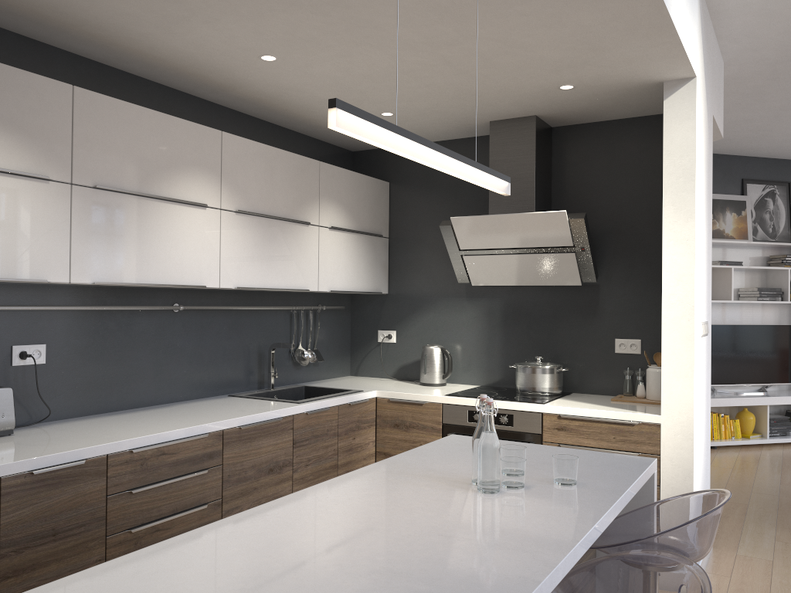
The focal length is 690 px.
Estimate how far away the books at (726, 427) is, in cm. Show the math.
Edge pixels: (726, 415), (726, 439)
Actual size ≈ 23.9 cm
Size in the image = 439 - 415 = 24 px
Depth = focal length · actual size / size in the image = 690 · 23.9 / 24 = 687.1 cm
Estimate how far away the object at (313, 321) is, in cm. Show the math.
Edge pixels: (304, 308), (303, 366)
Actual size ≈ 38.3 cm
Size in the image = √((304 - 303)² + (366 - 308)²) = 58 px
Depth = focal length · actual size / size in the image = 690 · 38.3 / 58 = 455.6 cm
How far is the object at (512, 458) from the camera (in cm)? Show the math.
Edge pixels: (472, 459), (577, 459)
Actual size ≈ 30.9 cm
Size in the image = 577 - 472 = 105 px
Depth = focal length · actual size / size in the image = 690 · 30.9 / 105 = 203.1 cm
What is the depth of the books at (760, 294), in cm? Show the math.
Edge pixels: (737, 294), (783, 294)
Actual size ≈ 48.4 cm
Size in the image = 783 - 737 = 46 px
Depth = focal length · actual size / size in the image = 690 · 48.4 / 46 = 726.0 cm
